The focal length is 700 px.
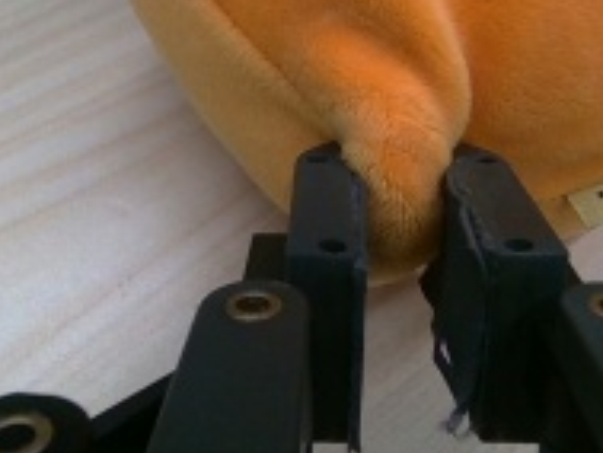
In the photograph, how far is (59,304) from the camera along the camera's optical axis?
0.140 m

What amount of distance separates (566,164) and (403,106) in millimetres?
32

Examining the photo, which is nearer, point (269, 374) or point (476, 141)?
point (269, 374)

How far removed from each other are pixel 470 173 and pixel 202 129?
9.0 cm

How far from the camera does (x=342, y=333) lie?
7.7 cm

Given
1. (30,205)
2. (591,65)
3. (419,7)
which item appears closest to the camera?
(419,7)

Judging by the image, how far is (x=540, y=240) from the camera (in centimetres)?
7.5

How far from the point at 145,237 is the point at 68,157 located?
2.8 centimetres

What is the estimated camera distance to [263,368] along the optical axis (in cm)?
6.4

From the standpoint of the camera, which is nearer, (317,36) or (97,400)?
(317,36)

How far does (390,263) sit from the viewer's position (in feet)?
0.311

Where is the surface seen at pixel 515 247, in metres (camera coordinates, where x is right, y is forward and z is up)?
(0.024, 0.076, -0.002)

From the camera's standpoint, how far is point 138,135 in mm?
163

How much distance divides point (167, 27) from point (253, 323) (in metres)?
0.059

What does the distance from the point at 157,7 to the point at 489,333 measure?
7.1cm

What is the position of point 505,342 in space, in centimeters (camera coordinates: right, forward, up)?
(2.2, 7.6, -1.3)

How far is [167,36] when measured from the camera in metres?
0.111

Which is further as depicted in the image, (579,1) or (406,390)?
(406,390)

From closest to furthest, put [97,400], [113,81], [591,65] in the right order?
[591,65]
[97,400]
[113,81]

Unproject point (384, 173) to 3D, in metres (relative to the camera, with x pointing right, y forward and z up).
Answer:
(0.011, 0.088, 0.007)

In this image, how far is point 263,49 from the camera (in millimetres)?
95

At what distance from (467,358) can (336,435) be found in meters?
0.017

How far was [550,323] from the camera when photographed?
0.074 m
